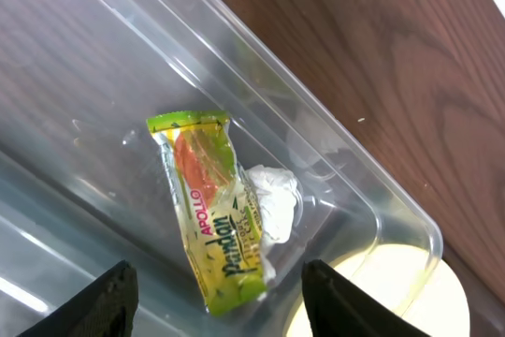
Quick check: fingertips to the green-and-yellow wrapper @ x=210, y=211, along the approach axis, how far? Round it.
around 4 inches

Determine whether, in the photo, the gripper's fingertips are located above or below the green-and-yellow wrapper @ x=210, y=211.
below

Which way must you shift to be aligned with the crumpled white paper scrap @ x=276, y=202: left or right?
right

